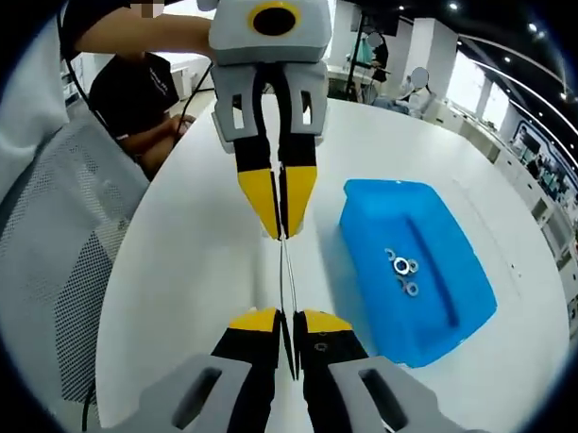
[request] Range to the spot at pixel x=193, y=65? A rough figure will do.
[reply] Roughly 2900 mm
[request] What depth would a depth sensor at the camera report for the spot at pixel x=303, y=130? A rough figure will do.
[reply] Roughly 123 mm
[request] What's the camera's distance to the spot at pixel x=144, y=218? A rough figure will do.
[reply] Roughly 199 mm
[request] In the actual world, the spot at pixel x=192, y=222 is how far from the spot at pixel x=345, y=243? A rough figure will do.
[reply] Roughly 165 mm
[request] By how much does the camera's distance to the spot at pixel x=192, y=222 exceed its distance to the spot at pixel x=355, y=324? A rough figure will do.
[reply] Roughly 60 mm
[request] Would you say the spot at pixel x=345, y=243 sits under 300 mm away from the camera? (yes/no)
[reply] Yes
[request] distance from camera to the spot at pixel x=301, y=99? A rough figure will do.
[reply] Roughly 119 mm
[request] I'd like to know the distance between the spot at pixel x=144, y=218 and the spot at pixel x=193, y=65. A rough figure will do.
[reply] Roughly 4526 mm
